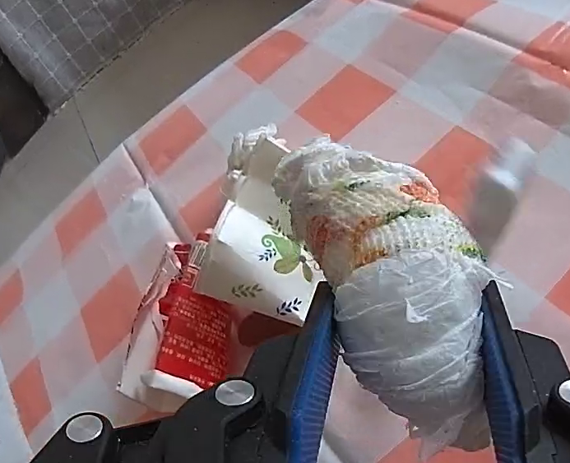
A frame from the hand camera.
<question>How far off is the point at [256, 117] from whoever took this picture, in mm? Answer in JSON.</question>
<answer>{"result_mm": 391}</answer>
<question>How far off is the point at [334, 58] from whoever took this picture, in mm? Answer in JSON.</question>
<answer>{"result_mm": 384}</answer>
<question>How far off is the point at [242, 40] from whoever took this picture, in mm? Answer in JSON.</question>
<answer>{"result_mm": 1061}</answer>
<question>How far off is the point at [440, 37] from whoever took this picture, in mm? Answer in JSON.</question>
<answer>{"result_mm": 334}</answer>
